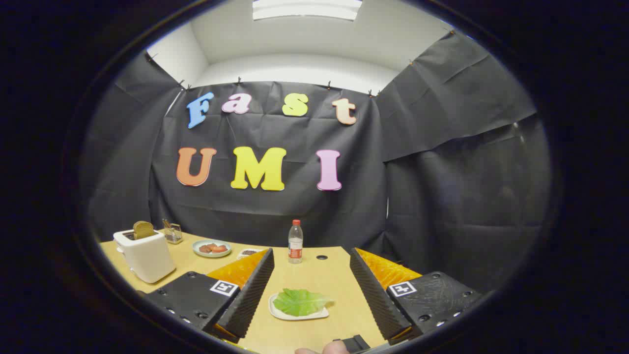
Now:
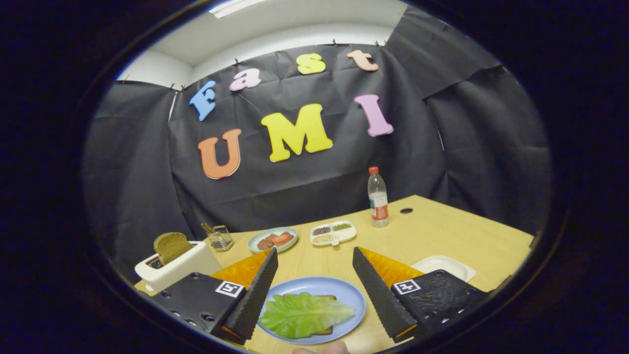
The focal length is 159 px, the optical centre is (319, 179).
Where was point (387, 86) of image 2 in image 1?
[354, 143]
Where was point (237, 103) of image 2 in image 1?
[222, 124]
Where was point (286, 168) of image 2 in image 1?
[241, 196]
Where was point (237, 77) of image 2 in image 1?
[231, 99]
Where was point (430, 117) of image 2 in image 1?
[384, 179]
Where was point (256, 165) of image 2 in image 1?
[218, 185]
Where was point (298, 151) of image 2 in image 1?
[254, 185]
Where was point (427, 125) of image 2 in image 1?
[378, 186]
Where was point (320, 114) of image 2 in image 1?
[282, 158]
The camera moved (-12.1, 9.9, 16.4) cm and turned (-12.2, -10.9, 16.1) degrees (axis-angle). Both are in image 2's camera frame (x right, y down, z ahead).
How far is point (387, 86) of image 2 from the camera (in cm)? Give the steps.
In image 1: (354, 143)
Lens distortion: too large to triangulate
Estimated depth ≈ 80.5 cm
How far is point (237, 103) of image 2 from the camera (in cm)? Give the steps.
In image 1: (222, 124)
Lens distortion: too large to triangulate
Estimated depth ≈ 80.5 cm
